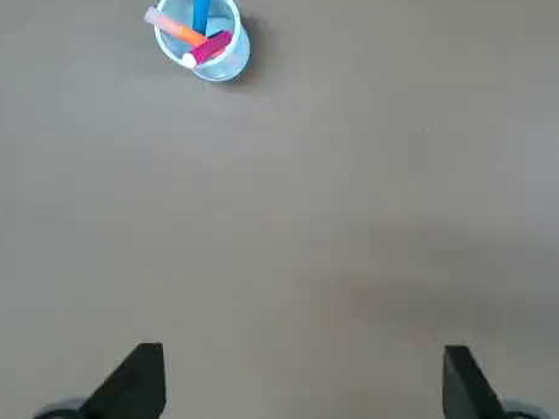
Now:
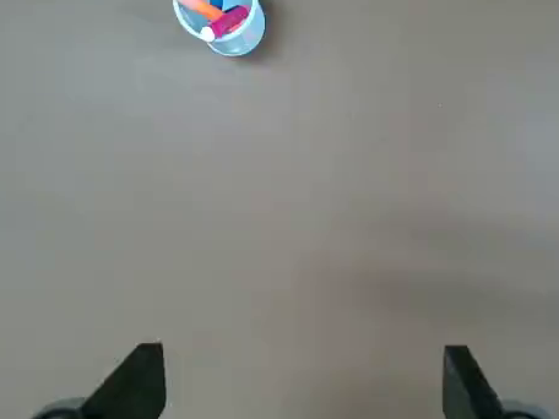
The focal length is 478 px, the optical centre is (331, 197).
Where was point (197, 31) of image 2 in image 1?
[179, 57]
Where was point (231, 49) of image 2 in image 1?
[214, 74]
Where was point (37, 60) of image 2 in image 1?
[17, 87]
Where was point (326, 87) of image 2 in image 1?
[312, 112]
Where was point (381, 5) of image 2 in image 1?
[367, 29]
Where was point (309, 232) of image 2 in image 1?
[296, 259]
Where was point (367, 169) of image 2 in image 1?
[354, 195]
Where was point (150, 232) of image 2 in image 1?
[132, 261]
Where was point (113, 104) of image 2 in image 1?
[95, 131]
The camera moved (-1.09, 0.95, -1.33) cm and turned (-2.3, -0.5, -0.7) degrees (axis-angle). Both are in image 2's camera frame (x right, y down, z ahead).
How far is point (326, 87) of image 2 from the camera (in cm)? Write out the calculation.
In image 1: (312, 112)
Lens distortion: small
With the camera's turn undone = (312, 112) rotated by (2.3, 0.5, 0.7) degrees = (317, 92)
Disparity in x = 317 - 326 = -9 px, too small to triangulate
Estimated depth: about 61.5 cm
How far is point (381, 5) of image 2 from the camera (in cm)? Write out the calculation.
In image 1: (367, 29)
Lens distortion: small
With the camera's turn undone = (367, 29) rotated by (2.3, 0.5, 0.7) degrees = (374, 7)
Disparity in x = 374 - 381 = -7 px, too small to triangulate
Estimated depth: about 60.2 cm
